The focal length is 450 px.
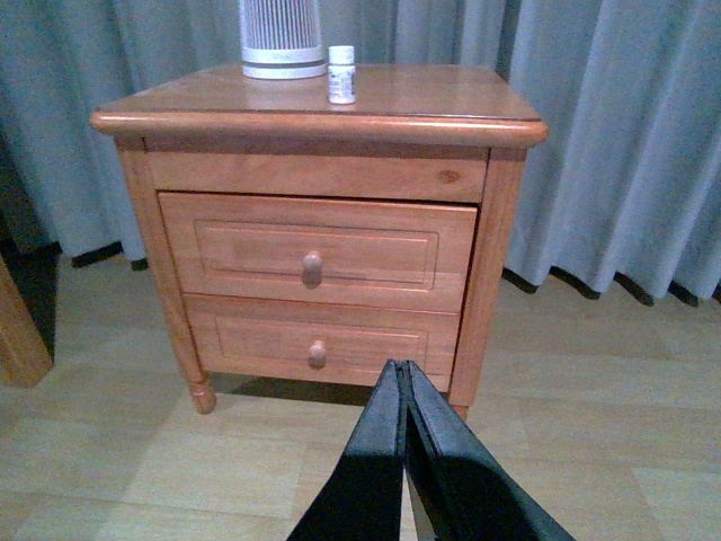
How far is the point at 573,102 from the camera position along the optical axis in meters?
0.811

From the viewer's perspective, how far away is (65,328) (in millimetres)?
936

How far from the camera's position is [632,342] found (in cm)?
91.0

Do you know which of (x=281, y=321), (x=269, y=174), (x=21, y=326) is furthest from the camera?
(x=21, y=326)

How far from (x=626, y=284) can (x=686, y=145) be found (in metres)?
0.358

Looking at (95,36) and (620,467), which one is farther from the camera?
(95,36)

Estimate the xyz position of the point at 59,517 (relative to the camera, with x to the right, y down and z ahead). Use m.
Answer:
(-0.405, 0.325, 0.597)

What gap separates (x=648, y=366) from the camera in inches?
33.60

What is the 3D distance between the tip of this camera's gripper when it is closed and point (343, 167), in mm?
418

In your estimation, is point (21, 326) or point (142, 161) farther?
point (21, 326)

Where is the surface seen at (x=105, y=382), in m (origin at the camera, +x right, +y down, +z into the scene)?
(-0.463, 0.194, 0.807)

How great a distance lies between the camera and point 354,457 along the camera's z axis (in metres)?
0.069

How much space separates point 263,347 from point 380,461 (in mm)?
611

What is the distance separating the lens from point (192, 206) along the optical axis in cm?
54.0

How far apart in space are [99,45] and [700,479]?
129.4cm

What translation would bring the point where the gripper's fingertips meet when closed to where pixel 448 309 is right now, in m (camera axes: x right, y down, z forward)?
(0.106, 0.021, 0.481)

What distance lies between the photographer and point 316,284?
584 mm

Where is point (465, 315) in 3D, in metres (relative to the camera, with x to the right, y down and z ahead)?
(0.135, 0.050, 0.579)

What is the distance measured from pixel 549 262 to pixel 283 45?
0.720 meters

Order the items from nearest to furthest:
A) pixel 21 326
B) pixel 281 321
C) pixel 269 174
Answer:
pixel 269 174, pixel 281 321, pixel 21 326

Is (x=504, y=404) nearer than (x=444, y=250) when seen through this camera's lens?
No

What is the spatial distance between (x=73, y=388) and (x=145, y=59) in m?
0.632

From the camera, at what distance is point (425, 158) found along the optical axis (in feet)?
1.569

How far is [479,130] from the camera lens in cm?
44.6

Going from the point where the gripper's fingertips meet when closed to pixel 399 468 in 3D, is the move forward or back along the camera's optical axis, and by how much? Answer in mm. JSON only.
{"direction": "back", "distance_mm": 33}

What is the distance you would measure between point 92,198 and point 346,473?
4.061 ft

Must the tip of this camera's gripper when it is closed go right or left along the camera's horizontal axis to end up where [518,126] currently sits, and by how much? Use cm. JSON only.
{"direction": "right", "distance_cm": 14.8}
